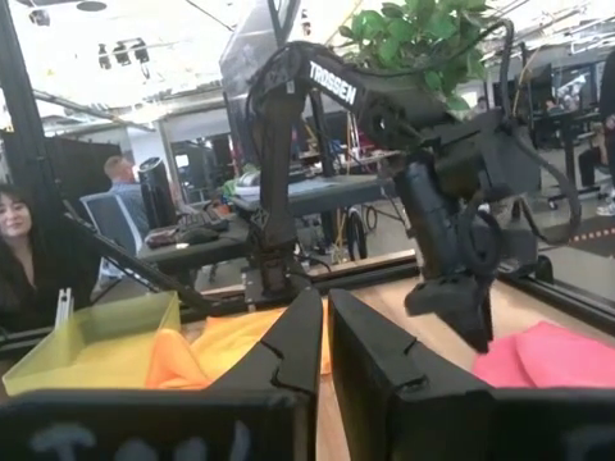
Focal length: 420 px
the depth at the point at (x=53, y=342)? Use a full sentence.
The camera is separated from the point at (x=53, y=342) by 596 mm.
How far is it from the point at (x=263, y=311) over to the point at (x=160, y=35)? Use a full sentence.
In the real scene, the point at (x=263, y=311) and the point at (x=160, y=35) are separated by 4433 mm, point to point.
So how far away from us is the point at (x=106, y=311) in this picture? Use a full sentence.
Relative to the camera, the point at (x=106, y=311) sits at a depth of 712 mm.
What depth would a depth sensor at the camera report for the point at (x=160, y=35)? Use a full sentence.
The distance between the lens and the point at (x=160, y=35) is 4272 mm.
